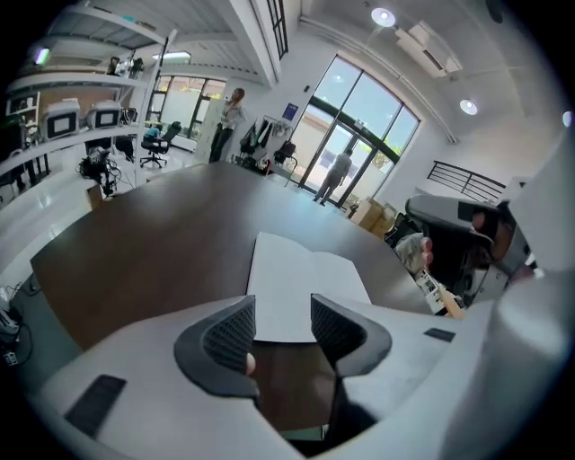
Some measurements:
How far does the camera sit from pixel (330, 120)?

about 3298 mm

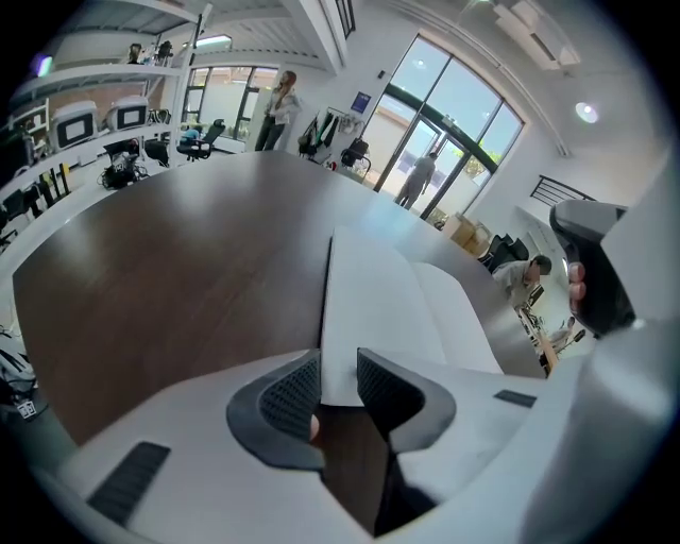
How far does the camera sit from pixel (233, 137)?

about 3210 mm

